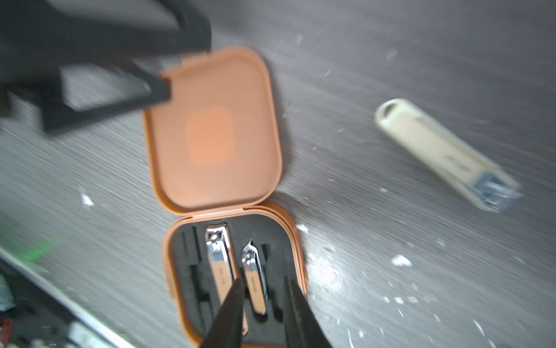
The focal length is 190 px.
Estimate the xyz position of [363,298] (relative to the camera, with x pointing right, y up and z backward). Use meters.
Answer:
(0.070, -0.088, -0.148)

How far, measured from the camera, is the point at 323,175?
0.474 feet

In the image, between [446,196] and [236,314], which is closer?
[236,314]

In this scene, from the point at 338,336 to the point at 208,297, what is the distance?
0.130 meters

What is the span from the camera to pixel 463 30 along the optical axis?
0.119 meters

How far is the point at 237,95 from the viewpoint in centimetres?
14.9

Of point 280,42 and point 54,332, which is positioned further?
point 54,332

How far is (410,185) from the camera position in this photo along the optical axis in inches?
5.26

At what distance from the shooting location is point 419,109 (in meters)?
0.128

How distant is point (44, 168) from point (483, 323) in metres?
0.399

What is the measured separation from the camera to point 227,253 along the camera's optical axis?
5.87 inches

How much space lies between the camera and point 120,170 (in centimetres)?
18.1

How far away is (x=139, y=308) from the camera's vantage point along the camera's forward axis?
7.65 inches

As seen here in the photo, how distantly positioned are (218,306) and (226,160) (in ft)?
0.360

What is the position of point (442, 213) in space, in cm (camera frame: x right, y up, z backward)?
(11.6, -2.4, -13.2)

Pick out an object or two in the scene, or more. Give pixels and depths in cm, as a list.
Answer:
- cream-handled loose clipper (444, 157): 11.8 cm
- smaller clipper (254, 276): 14.7 cm

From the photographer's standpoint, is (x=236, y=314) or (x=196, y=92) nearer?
(x=236, y=314)

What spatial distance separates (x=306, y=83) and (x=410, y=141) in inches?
3.05
